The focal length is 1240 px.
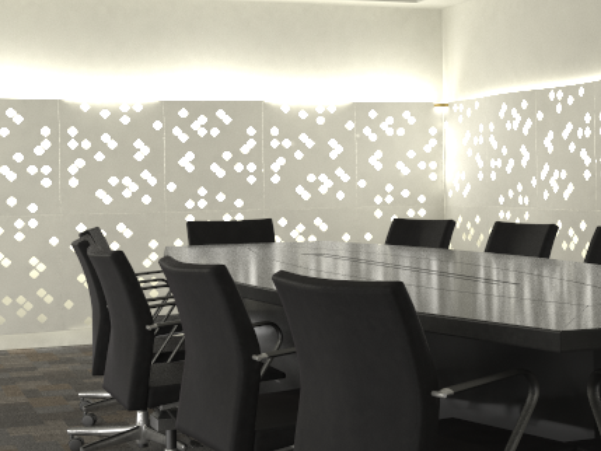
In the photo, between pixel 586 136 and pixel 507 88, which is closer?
pixel 586 136

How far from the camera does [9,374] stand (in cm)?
624

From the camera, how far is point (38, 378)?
6080mm

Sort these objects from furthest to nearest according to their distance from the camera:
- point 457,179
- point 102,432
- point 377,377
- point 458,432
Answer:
1. point 457,179
2. point 102,432
3. point 458,432
4. point 377,377

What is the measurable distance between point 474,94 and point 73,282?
2.63 metres

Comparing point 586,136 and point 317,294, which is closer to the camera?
point 317,294

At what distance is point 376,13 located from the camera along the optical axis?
7809 millimetres

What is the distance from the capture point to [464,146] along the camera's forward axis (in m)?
7.55

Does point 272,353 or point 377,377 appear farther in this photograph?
point 272,353

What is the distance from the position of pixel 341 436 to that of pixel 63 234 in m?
4.83

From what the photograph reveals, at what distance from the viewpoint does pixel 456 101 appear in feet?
25.2

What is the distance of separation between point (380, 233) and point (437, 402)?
5394 mm

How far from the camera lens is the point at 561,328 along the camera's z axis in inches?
91.9

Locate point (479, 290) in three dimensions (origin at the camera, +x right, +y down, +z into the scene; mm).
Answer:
(454, 165, 3125)

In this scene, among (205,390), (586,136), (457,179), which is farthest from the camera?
(457,179)

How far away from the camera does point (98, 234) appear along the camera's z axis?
520cm

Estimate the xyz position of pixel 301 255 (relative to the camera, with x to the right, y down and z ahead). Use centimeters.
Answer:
(1, 11, 466)

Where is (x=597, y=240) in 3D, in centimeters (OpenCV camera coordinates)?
(107, 5, 442)

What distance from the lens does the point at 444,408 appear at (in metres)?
3.10

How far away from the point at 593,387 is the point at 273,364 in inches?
74.6

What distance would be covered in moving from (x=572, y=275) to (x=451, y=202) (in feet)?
13.7

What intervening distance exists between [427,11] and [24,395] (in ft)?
12.3

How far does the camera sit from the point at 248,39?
755cm
